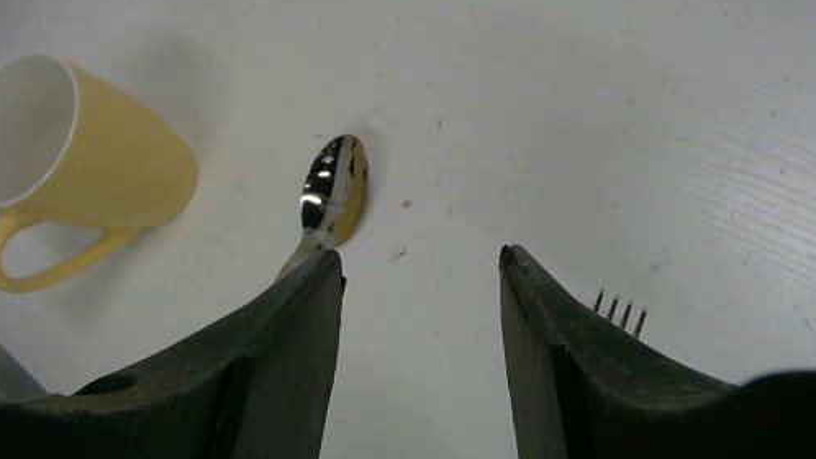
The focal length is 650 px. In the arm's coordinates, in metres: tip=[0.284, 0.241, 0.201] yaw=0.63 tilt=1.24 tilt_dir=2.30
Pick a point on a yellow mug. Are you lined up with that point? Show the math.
Yellow mug: at (25, 123)
Spot straight below the gripper: (548, 341)
Offset right in the picture ≈ -0.259 m
Offset up in the picture ≈ 0.117 m
Picture right, in the arm's axes = (cos(yaw), sin(yaw)) = (cos(0.63), sin(0.63)) = (0.808, 0.589)
Picture up, in the arm's axes = (-sin(yaw), cos(yaw)) = (-0.589, 0.808)
Move = offset right × picture right + offset up × picture up = -0.259 × (0.808, 0.589) + 0.117 × (-0.589, 0.808) = (-0.278, -0.058) m
New position = tip + move = (0.284, 0.241) + (-0.278, -0.058) = (0.006, 0.183) m
Distance to move = √((-0.278)² + (-0.058)²) = 0.284 m
Lined up (within 0.02 m)? 0.284 ≥ 0.02, so no
